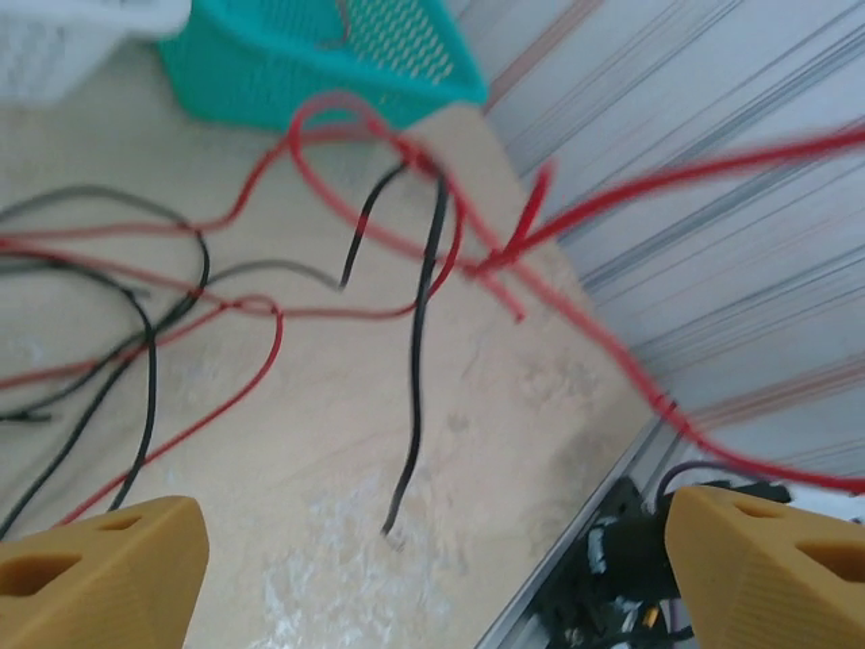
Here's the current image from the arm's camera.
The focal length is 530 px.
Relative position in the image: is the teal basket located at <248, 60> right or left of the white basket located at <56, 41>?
Right.
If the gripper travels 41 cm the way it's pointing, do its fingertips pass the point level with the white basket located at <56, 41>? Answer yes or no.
Yes.
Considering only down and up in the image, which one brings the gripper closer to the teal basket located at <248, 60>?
Up.
